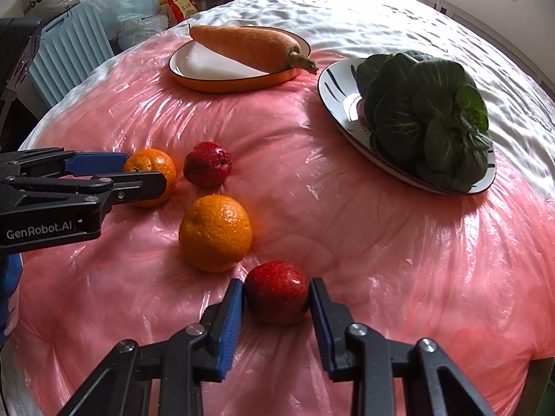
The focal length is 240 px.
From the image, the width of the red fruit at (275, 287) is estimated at 30 mm.
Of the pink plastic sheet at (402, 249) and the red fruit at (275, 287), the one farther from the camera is the pink plastic sheet.
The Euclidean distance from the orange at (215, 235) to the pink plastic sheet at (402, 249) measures 108 mm.
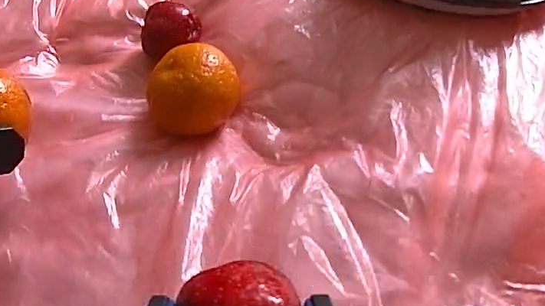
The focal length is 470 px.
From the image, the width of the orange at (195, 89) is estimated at 44 mm.
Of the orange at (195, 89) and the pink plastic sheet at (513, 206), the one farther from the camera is the orange.
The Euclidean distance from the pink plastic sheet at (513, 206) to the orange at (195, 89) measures 144 mm.
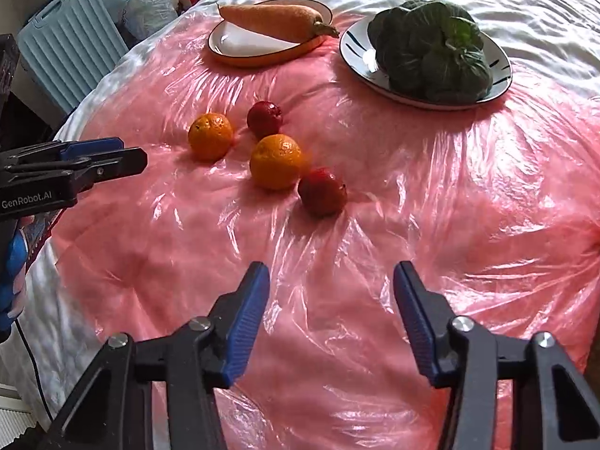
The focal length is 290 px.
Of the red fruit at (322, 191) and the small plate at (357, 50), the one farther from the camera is the small plate.
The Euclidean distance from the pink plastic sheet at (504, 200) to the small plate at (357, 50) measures 229 mm.
